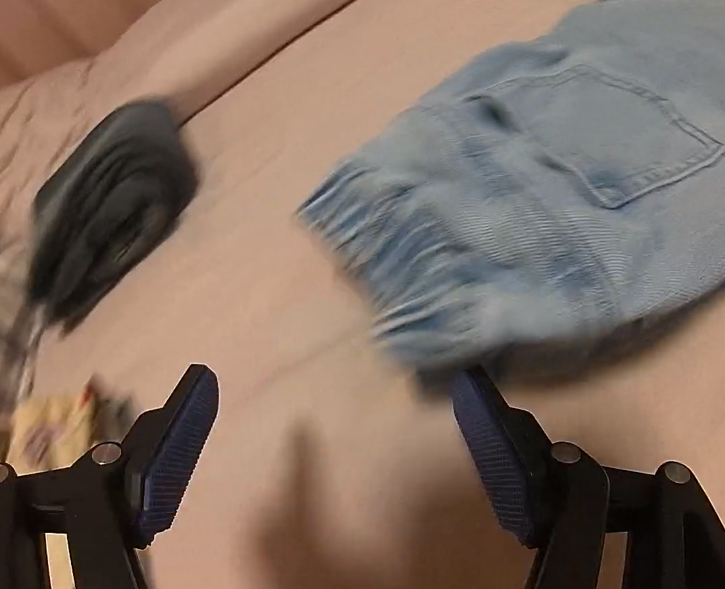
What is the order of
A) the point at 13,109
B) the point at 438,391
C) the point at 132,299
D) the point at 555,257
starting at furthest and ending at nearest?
1. the point at 13,109
2. the point at 132,299
3. the point at 438,391
4. the point at 555,257

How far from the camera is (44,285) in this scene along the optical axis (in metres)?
0.283

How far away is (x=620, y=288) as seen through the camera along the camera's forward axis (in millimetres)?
108

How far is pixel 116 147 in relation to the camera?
0.950 feet

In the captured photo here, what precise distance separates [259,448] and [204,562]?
0.066 meters

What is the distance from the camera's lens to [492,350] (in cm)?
12.5

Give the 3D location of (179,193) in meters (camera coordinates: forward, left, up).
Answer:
(0.311, 0.150, 0.081)

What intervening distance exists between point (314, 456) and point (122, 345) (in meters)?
0.195

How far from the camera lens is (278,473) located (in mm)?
168

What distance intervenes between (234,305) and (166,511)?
17.6 centimetres

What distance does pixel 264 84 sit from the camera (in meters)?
0.399

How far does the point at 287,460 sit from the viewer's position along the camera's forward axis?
0.170 m

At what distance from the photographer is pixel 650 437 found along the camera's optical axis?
0.112 meters

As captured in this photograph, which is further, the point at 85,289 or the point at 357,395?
the point at 85,289

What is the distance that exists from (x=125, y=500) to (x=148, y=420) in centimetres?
2.3

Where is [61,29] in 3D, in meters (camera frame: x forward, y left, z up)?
(0.820, 0.914, 0.790)

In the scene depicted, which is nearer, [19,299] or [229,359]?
[229,359]
